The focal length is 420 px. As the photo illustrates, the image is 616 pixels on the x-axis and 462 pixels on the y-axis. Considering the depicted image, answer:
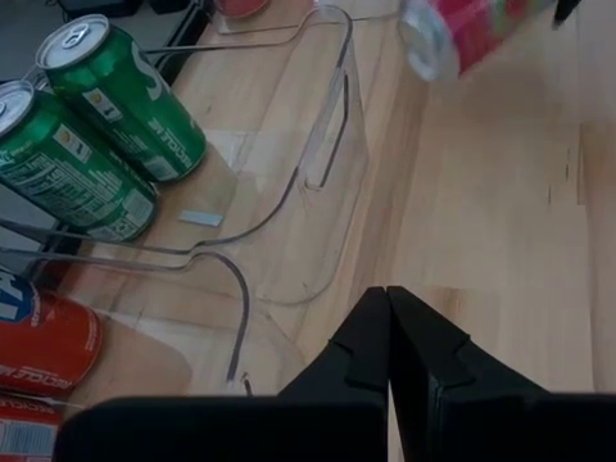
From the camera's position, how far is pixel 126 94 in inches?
11.71

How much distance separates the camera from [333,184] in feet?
1.053

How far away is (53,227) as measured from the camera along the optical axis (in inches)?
14.77

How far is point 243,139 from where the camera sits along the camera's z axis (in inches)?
14.95

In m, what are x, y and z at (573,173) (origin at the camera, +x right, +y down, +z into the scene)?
(0.175, -0.038, 0.260)

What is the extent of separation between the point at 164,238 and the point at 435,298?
0.221m

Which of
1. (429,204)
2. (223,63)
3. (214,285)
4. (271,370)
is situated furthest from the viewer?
(223,63)

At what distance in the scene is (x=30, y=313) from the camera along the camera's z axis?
0.841 feet

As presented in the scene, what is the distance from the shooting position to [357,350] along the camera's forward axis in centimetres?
6.9

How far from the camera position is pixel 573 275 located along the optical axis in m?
0.229

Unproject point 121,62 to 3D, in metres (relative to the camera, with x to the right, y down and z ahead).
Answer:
(-0.124, -0.113, 0.288)

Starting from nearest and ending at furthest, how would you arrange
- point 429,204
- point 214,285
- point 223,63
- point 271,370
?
point 271,370 < point 429,204 < point 214,285 < point 223,63

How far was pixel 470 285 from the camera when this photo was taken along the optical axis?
9.70 inches

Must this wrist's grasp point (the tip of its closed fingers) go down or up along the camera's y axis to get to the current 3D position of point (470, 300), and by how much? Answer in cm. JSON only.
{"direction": "down", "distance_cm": 2.2}

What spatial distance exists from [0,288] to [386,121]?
0.280 meters

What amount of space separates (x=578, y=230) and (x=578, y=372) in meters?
0.087

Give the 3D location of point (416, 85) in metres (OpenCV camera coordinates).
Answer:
(0.092, -0.123, 0.345)

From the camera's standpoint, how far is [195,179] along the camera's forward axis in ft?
1.221

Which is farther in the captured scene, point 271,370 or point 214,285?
point 214,285

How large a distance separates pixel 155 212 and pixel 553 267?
1.008ft

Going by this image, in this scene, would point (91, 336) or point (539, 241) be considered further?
point (91, 336)

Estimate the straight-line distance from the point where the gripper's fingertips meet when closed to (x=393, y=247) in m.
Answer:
0.174

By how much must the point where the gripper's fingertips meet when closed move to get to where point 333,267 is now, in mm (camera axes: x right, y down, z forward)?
(-2, 5, 176)

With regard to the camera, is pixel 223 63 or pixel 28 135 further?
pixel 223 63

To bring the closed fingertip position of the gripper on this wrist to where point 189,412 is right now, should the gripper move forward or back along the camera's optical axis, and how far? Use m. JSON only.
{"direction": "back", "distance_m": 0.073}

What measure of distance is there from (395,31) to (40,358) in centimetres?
38.5

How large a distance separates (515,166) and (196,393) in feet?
0.856
